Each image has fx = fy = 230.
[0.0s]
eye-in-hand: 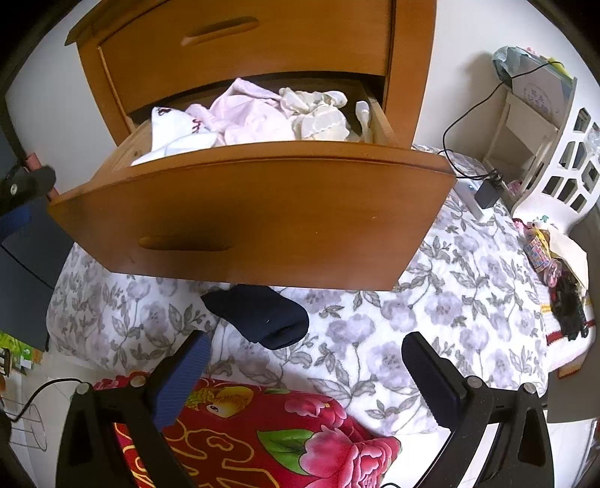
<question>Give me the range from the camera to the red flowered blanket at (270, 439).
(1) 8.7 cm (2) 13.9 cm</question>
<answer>2</answer>
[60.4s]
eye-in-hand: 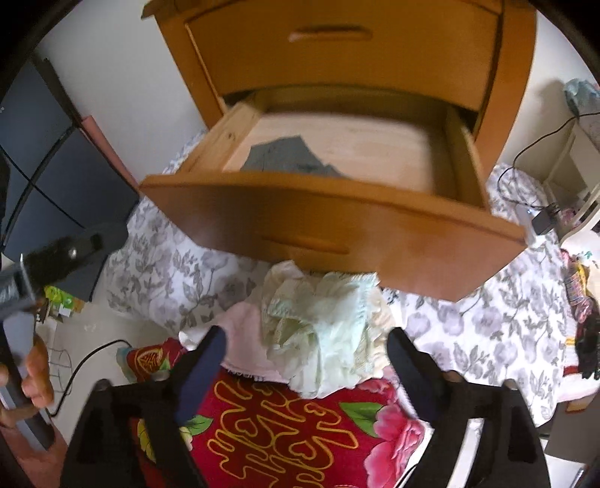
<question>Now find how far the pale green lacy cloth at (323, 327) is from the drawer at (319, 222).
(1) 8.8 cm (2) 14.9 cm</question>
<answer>1</answer>
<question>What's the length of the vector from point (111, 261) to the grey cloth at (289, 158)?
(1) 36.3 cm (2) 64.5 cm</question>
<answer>2</answer>
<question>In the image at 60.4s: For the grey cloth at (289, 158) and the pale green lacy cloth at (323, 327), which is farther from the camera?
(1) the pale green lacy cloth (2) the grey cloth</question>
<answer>2</answer>
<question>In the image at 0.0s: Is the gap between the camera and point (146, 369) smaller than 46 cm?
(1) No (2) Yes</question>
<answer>2</answer>
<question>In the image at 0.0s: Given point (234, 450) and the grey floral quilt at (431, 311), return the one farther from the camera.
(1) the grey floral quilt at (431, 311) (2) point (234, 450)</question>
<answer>1</answer>
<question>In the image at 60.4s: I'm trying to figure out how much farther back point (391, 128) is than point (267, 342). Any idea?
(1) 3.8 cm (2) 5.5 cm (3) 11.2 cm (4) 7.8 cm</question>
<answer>3</answer>
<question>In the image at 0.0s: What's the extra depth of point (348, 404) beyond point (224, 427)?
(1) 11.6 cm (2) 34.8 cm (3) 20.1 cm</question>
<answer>1</answer>
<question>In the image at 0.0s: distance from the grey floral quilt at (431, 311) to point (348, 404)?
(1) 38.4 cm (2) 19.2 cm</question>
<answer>2</answer>
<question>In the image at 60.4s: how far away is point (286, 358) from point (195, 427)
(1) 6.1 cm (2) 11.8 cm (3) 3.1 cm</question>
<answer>2</answer>
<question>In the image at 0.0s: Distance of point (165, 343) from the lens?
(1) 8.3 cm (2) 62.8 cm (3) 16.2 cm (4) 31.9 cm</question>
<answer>4</answer>
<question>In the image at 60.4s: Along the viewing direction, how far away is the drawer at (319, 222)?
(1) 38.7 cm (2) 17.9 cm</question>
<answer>2</answer>
